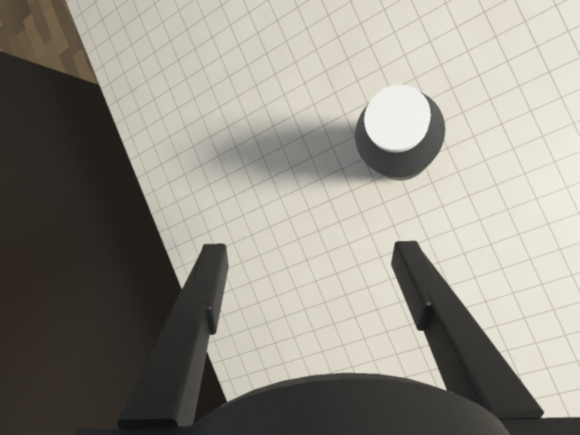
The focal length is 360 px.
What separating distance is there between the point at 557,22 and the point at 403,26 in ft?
0.380

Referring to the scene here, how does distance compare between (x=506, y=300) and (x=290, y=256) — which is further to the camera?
(x=290, y=256)

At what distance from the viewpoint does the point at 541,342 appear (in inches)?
12.07

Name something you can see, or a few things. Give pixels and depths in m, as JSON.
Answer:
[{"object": "bottle", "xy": [399, 131], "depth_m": 0.173}]

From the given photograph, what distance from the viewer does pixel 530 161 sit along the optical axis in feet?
0.982

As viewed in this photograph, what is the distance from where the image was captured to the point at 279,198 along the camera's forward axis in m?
0.368

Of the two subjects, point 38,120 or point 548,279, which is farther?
point 38,120

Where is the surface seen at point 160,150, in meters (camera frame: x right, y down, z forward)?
(-0.144, -0.075, 0.406)

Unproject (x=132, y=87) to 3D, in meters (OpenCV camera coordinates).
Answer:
(-0.177, -0.147, 0.411)

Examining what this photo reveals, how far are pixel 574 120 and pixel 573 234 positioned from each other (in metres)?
0.091

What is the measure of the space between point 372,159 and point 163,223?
277 mm

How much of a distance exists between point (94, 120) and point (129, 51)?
1.744 feet

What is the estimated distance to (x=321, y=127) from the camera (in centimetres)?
35.0

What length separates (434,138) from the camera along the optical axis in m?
0.201

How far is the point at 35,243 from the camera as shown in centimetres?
61.1

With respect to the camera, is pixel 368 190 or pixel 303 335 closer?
pixel 368 190

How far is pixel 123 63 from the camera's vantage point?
1.351 feet

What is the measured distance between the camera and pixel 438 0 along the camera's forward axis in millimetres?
311
